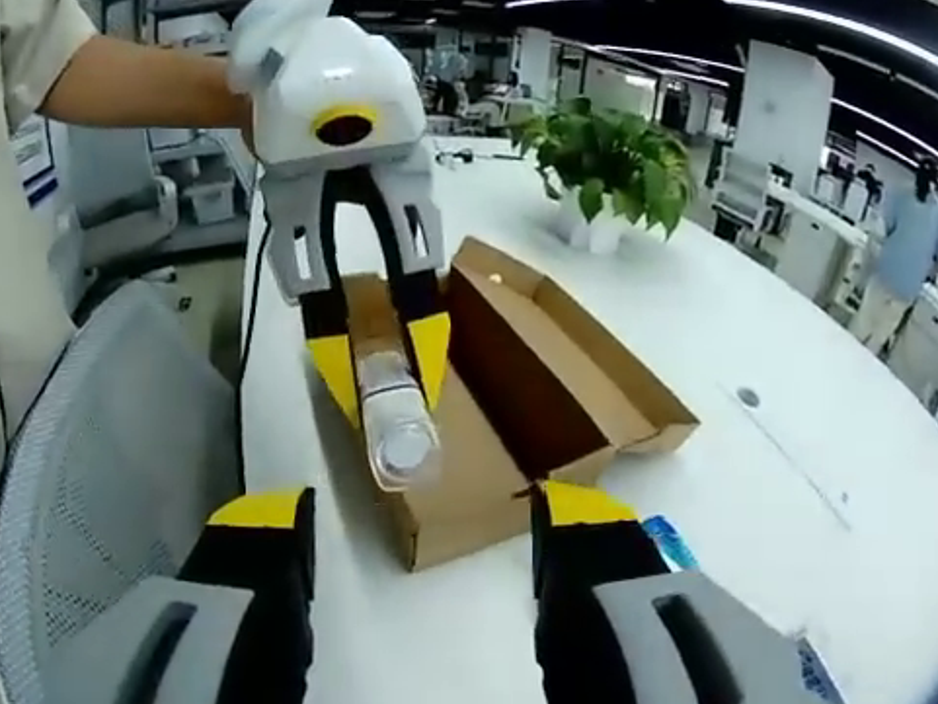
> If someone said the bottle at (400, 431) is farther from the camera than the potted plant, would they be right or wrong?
Wrong
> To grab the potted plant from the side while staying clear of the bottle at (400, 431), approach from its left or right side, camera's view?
Right
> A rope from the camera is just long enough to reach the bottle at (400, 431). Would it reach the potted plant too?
No
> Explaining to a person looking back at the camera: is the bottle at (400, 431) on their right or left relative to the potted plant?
Right
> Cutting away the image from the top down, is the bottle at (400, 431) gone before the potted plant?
No
